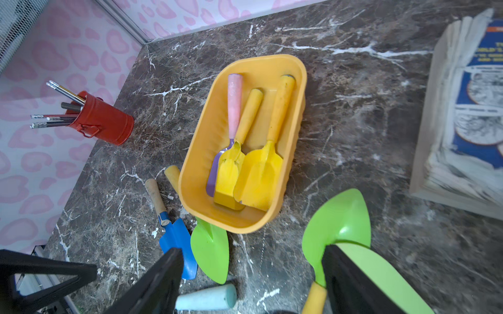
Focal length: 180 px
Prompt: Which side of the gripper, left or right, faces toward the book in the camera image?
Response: Right.

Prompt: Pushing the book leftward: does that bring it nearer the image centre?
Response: Yes.

